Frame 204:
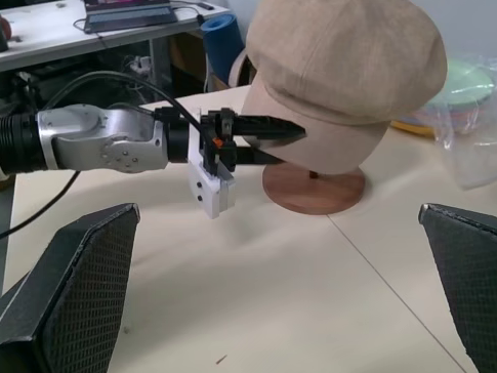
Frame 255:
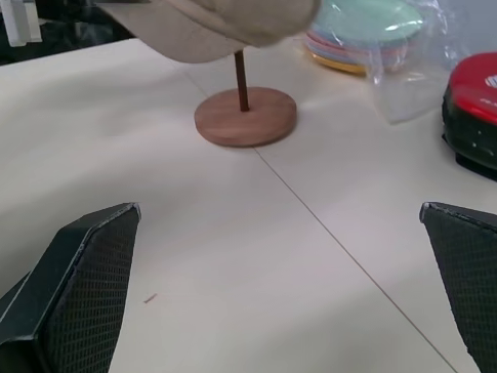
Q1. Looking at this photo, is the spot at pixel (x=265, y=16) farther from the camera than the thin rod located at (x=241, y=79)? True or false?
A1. false

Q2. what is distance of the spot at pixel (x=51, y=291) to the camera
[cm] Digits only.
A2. 6.1

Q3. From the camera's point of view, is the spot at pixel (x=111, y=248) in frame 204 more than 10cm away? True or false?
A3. false

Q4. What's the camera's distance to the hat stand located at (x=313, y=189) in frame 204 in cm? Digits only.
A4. 55.2

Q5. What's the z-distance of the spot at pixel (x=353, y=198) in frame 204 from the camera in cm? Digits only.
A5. 54.3

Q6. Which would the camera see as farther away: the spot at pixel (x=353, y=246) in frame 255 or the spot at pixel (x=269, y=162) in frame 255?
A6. spot at pixel (x=269, y=162) in frame 255

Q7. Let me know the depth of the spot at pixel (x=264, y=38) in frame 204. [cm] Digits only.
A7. 41.9

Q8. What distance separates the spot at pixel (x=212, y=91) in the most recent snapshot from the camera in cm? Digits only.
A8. 63.5

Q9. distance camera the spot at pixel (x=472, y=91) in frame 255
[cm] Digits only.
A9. 51.0

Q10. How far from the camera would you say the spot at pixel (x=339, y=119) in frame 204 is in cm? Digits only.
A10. 42.0

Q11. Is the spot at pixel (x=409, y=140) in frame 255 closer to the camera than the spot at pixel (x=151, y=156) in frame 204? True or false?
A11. false

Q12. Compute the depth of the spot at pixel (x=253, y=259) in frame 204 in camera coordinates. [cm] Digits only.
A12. 46.0

